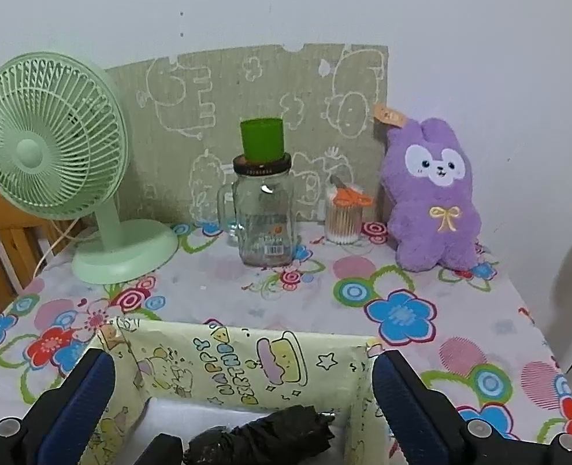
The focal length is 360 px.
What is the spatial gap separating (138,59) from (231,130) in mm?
191

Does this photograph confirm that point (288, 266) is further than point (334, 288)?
Yes

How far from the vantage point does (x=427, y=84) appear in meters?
0.48

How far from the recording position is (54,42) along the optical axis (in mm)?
451

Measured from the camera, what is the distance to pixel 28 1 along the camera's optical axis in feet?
1.33

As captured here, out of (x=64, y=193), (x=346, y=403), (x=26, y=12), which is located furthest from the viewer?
(x=26, y=12)

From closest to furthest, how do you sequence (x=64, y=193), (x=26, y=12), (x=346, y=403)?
(x=346, y=403) < (x=64, y=193) < (x=26, y=12)

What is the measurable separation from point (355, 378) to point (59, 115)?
36.3cm

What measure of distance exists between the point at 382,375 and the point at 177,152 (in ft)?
1.71

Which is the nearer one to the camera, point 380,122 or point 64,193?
point 64,193

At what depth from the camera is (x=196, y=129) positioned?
53.3cm

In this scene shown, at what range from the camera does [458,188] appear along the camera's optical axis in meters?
0.43

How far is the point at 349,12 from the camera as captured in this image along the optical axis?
439 mm

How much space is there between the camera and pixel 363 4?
1.415 ft

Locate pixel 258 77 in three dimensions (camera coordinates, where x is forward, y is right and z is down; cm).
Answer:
(49.3, -3.6, -23.0)

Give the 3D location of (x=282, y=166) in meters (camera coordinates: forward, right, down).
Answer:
(0.413, -0.004, -0.077)

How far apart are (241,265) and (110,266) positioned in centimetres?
18.6

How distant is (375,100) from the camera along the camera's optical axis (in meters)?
0.50

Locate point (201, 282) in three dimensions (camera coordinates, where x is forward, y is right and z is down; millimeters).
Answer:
(447, -108, 64)

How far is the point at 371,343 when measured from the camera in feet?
0.70

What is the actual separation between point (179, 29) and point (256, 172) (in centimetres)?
27.1

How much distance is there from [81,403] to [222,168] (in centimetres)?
51.0

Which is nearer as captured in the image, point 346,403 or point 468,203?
point 346,403
